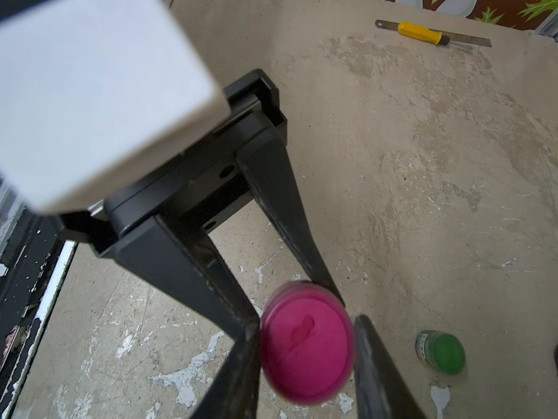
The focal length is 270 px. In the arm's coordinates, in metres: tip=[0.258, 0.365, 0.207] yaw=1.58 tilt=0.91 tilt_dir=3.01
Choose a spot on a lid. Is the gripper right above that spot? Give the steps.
Lid: at (306, 342)
Where the gripper would land: (305, 332)
Offset right in the image ≈ -0.001 m
Offset up in the image ≈ -0.002 m
Image right, in the arm's axes = (cos(yaw), sin(yaw)) = (cos(1.58), sin(1.58)) = (-0.009, 1.000)
Image up, in the arm's axes = (-sin(yaw), cos(yaw)) = (-1.000, -0.009)
Move = offset right · image right + offset up · image up = -0.001 · (-0.009, 1.000) + (-0.002) · (-1.000, -0.009) = (0.002, -0.001) m
Goal = tip + move = (0.258, 0.365) + (0.002, -0.001) = (0.260, 0.364) m
Distance to move = √(0.002² + (-0.001)²) = 0.002 m
Lined up (within 0.02 m)? 0.002 < 0.02, so yes
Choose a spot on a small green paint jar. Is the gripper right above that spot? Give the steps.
Small green paint jar: at (443, 350)
Where the gripper would land: (305, 332)
Offset right in the image ≈ 0.163 m
Offset up in the image ≈ -0.022 m
Image right, in the arm's axes = (cos(yaw), sin(yaw)) = (cos(1.58), sin(1.58)) = (-0.009, 1.000)
Image up, in the arm's axes = (-sin(yaw), cos(yaw)) = (-1.000, -0.009)
Move = offset right · image right + offset up · image up = 0.163 · (-0.009, 1.000) + (-0.022) · (-1.000, -0.009) = (0.021, 0.163) m
Goal = tip + move = (0.258, 0.365) + (0.021, 0.163) = (0.279, 0.528) m
Distance to move = √(0.021² + 0.163²) = 0.164 m
Lined up (within 0.02 m)? 0.164 ≥ 0.02, so no
